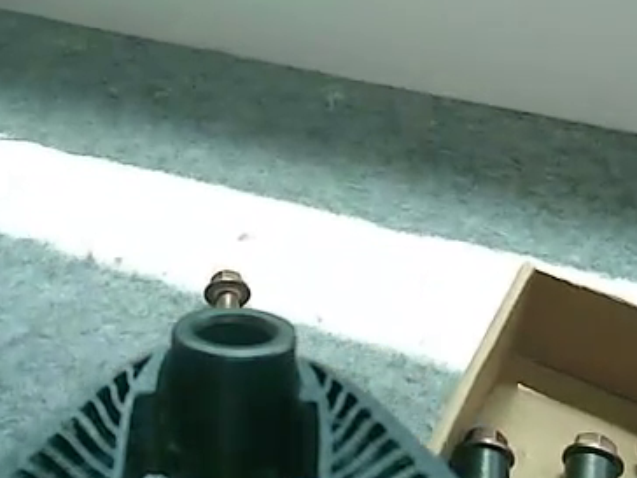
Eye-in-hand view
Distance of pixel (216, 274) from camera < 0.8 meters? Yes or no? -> Yes
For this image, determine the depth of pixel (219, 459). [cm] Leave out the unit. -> 11.5
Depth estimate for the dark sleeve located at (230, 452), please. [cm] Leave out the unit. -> 11.4
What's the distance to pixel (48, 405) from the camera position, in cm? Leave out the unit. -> 30.6
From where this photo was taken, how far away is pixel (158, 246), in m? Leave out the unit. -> 0.379
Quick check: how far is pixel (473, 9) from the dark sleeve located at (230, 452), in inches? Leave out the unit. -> 16.0
